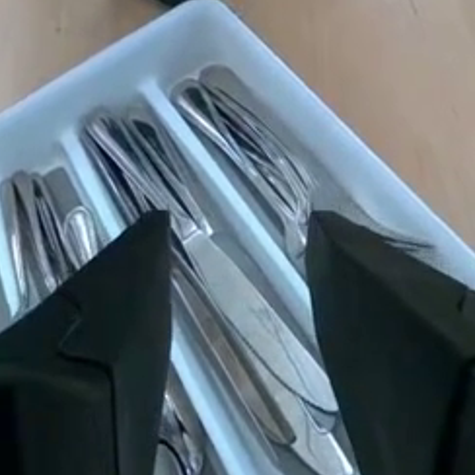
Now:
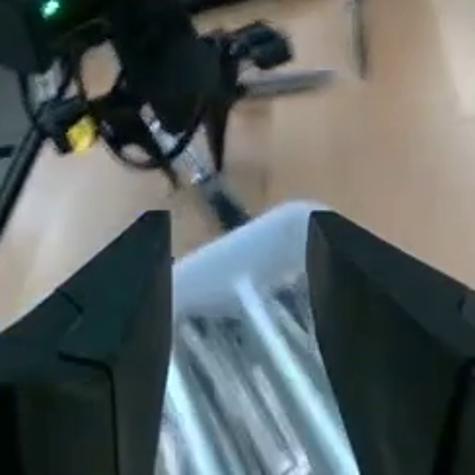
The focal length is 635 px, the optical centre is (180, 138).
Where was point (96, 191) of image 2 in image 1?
[0, 18]
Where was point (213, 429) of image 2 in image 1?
[126, 206]
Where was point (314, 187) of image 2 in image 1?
out of view
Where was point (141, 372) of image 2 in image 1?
on the gripper
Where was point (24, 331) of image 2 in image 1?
on the gripper
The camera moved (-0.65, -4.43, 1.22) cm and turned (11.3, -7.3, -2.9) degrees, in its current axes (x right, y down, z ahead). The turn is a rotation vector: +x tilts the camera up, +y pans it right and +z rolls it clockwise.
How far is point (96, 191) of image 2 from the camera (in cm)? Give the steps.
Same point in image 1: (0, 18)
Lens distortion: small
Without the rotation = (0, 18) rotated by (-11.3, 7.3, 2.9) degrees = (90, 140)
Parallax in y = 140 - 191 = -51 px
Pixels from centre = 140 - 138 = 2 px
Depth = (focal length · move down - pixels from centre · move ahead) / parallax = (635 · (-4.43) - 2 · 1.22) / (-51) = (-2813.05 - 2.44) / (-51) = -2815.49 / (-51) = 55.2 cm
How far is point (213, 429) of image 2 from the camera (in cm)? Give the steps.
Same point in image 1: (126, 206)
Lens distortion: small
Without the rotation = (126, 206) rotated by (-11.3, 7.3, 2.9) degrees = (200, 336)
Parallax in y = 336 - 429 = -93 px
Pixels from centre = 336 - 138 = 198 px
Depth = (focal length · move down - pixels from centre · move ahead) / parallax = (635 · (-4.43) - 198 · 1.22) / (-93) = (-2813.05 - 241.56) / (-93) = -3054.61 / (-93) = 32.8 cm
